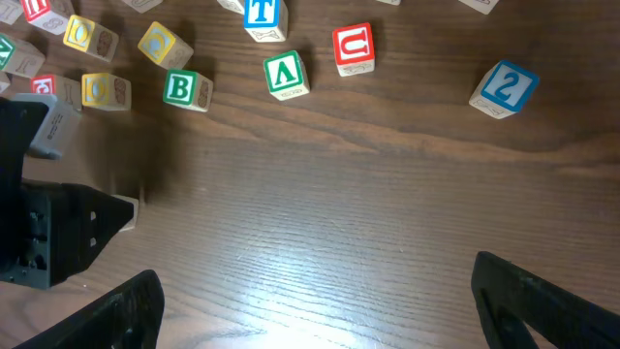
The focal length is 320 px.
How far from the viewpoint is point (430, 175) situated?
26.4 centimetres

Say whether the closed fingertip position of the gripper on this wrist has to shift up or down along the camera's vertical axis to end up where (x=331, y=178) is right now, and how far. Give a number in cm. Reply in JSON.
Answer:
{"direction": "up", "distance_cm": 3.0}

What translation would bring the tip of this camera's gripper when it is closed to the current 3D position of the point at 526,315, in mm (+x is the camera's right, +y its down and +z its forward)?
(51, -2, -22)

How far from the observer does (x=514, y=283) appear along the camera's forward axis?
7.6cm

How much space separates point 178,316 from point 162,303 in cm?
25.1

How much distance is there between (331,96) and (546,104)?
6.77 inches

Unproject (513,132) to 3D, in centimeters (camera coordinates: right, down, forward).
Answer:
(16.7, -3.3, 25.2)

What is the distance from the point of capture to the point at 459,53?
259 mm

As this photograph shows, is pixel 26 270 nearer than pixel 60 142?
Yes

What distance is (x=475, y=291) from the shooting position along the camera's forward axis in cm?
9.6

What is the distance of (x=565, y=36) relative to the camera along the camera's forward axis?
24.4 centimetres

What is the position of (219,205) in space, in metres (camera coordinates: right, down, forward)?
(-0.084, 0.031, 0.303)

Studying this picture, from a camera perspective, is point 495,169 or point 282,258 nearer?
point 495,169

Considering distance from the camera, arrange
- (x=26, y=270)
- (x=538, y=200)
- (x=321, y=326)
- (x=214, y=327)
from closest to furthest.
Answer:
(x=26, y=270)
(x=538, y=200)
(x=321, y=326)
(x=214, y=327)

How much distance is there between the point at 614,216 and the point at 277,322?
0.288m

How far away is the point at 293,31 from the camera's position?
0.287 meters

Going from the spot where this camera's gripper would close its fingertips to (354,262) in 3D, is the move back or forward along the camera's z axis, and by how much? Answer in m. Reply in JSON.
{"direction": "forward", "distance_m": 0.183}

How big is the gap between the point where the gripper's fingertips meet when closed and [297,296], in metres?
0.208

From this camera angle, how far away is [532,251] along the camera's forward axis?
24.9 centimetres

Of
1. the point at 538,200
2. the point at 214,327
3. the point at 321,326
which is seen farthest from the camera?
the point at 214,327

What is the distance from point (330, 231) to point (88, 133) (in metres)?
0.276

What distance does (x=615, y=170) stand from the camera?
23.8cm

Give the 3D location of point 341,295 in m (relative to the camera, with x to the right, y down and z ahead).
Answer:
(0.031, 0.109, 0.280)

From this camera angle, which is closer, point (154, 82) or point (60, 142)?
point (60, 142)

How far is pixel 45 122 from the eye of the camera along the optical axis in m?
0.215

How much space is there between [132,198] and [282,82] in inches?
7.81

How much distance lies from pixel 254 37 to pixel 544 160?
265 millimetres
